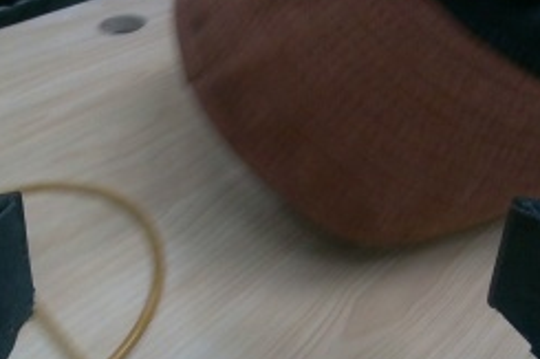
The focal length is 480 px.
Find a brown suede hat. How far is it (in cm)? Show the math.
Location: (400, 128)
Edges: (345, 236), (449, 10)
Apparent size = sqrt((449 - 345)**2 + (236 - 10)**2) = 249 px
Actual size ~ 11.5 cm
Distance from the camera = focal length * actual size / apparent size = 480 * 11.5 / 249 = 22.2 cm
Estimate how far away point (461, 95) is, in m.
0.204
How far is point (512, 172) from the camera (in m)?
0.230
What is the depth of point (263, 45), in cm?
21.3
